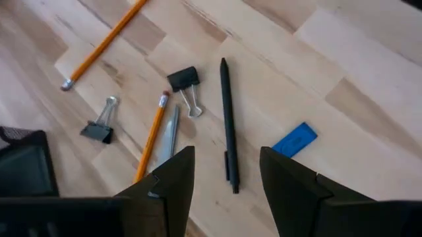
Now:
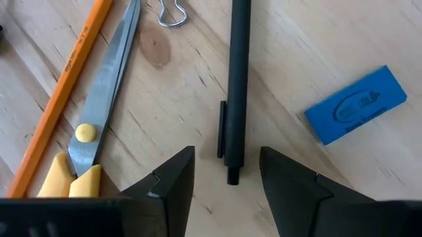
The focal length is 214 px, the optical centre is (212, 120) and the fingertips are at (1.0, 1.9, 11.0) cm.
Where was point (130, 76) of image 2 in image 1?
[177, 143]
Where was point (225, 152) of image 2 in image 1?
[229, 176]
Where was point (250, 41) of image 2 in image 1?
[235, 119]
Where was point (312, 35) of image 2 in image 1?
[265, 112]
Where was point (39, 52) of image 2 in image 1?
[131, 138]
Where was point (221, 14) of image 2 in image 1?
[219, 108]
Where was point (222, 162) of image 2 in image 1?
[229, 182]
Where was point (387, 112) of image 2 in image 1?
[309, 146]
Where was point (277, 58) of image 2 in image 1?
[250, 126]
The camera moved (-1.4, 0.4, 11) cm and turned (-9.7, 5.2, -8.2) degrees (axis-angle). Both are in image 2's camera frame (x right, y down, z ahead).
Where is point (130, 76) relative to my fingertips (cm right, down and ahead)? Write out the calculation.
Same point in image 1: (177, 143)
Lens distortion: small
Without the rotation = (177, 143) rotated by (9.7, -5.2, 8.2) degrees = (156, 100)
Disparity in x = 156 - 130 = 26 px
Pixels from centre = 156 - 212 = -56 px
Depth = (focal length * move right - pixels from centre * move ahead) / disparity = (214 * (-1.4) - (-56) * 11) / 26 = (-299.6 - (-616)) / 26 = 316.4 / 26 = 12.2 cm
Right of the camera = (x - centre x) * depth / focal length = (130 - 212) * 12.2 / 214 = -4.7 cm
Down from the camera = (y - centre y) * depth / focal length = (76 - 120) * 12.2 / 214 = -2.5 cm
From the fingertips = (right, down, depth) - fingertips = (-4.7, -2.5, 12.2) - (1.0, 1.9, 11.0) = (-5.7, -4.4, 1.2) cm
Would the fingertips close on that exact spot? no
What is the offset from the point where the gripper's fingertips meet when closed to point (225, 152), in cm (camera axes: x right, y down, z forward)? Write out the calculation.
Same point in image 1: (229, 176)
Lens distortion: small
Without the rotation = (229, 176) rotated by (9.7, -5.2, 8.2) degrees = (204, 139)
Disparity in x = 204 - 225 = -21 px
Pixels from centre = 204 - 212 = -8 px
Depth = (focal length * move right - pixels from centre * move ahead) / disparity = (214 * (-1.4) - (-8) * 11) / (-21) = (-299.6 - (-88)) / (-21) = -211.6 / (-21) = 10.1 cm
Right of the camera = (x - centre x) * depth / focal length = (225 - 212) * 10.1 / 214 = 0.6 cm
Down from the camera = (y - centre y) * depth / focal length = (152 - 120) * 10.1 / 214 = 1.5 cm
From the fingertips = (right, down, depth) - fingertips = (0.6, 1.5, 10.1) - (1.0, 1.9, 11.0) = (-0.4, -0.4, -0.9) cm
Would the fingertips close on that exact spot? yes
